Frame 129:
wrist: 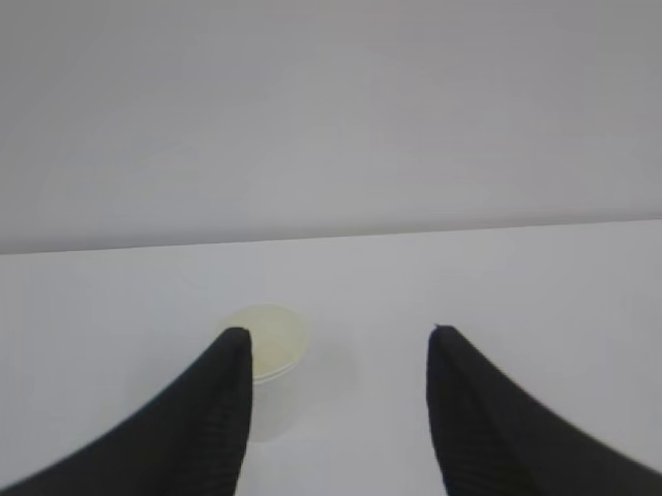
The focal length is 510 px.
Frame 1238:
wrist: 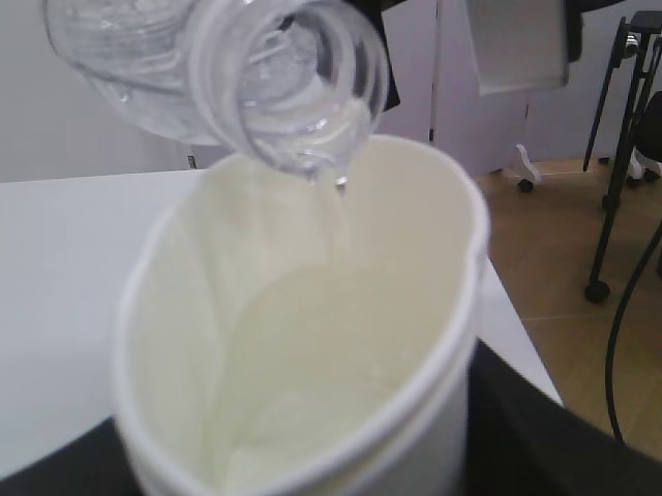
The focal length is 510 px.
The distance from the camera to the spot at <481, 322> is 32.0cm.
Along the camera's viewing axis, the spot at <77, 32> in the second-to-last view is 45.0cm out.
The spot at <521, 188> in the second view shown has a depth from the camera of 183.1cm.
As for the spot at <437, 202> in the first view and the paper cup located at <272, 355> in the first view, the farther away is the spot at <437, 202> in the first view.
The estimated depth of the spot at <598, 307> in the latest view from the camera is 131.7cm.
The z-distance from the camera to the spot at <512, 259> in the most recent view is 149.9cm.
